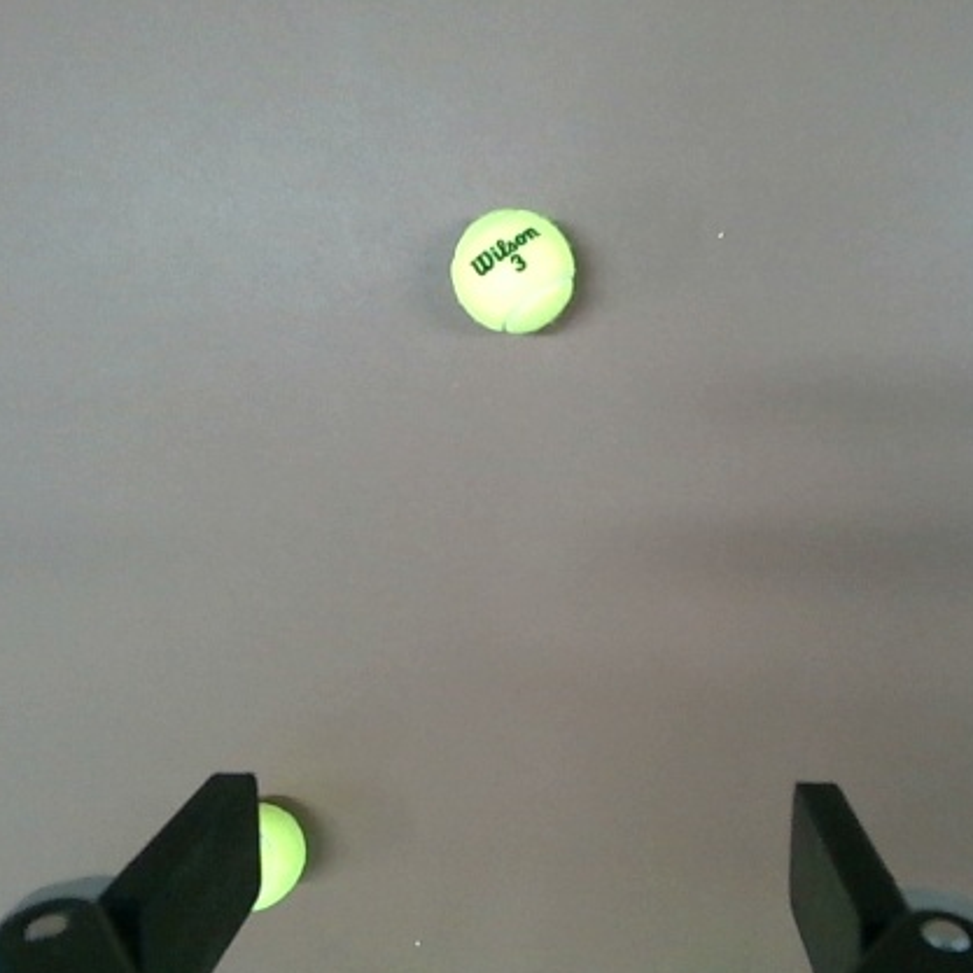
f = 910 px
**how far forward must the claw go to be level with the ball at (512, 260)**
334 millimeters or so.

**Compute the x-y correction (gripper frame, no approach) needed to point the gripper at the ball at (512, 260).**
Move 29 millimeters left and 157 millimeters up.

